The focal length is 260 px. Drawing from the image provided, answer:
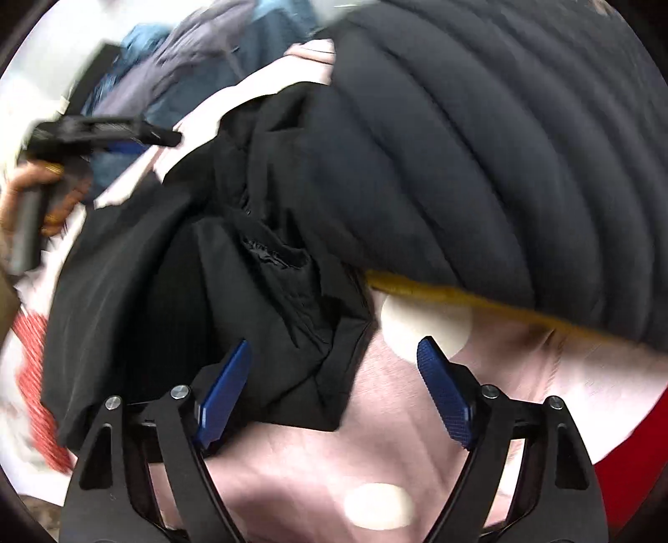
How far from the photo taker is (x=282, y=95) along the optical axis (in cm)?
18.3

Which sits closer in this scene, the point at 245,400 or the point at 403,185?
the point at 403,185

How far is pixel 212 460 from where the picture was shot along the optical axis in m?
0.209

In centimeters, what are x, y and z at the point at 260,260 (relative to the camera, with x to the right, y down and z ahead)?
(-5.8, -1.3, 20.3)

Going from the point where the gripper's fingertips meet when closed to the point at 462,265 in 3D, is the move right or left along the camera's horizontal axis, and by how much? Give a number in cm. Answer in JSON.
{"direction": "right", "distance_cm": 4.3}

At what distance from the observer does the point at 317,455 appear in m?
0.188

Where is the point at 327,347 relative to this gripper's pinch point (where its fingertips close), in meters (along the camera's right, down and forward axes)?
(-0.005, 0.019, 0.066)

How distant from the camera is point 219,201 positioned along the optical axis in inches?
9.64

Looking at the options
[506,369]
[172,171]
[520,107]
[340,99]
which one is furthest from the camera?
[172,171]

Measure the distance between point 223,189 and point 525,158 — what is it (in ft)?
0.888

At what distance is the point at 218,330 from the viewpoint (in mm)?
182

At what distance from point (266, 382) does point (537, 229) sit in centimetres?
20.0

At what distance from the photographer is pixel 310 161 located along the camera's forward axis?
0.092 meters

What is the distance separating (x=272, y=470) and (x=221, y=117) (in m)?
0.370

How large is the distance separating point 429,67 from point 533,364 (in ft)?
0.691

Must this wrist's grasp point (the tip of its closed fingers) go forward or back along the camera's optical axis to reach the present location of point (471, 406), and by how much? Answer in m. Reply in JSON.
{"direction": "back", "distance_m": 0.063}

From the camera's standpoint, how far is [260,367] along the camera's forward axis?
7.36 inches

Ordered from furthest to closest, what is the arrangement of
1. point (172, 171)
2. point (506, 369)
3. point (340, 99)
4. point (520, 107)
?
point (172, 171)
point (506, 369)
point (340, 99)
point (520, 107)

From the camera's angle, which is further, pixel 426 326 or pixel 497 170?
pixel 426 326

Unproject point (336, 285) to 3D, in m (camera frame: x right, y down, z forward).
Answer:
(0.003, 0.007, 0.175)

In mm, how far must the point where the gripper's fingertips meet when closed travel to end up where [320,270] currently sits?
61

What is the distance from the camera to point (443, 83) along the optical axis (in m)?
0.063

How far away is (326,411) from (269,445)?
0.074 m

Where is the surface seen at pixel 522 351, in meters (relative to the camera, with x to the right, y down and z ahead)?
(0.149, 0.060, 0.157)

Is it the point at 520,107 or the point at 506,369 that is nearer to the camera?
the point at 520,107

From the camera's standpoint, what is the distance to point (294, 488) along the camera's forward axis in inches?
7.27

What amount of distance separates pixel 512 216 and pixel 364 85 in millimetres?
68
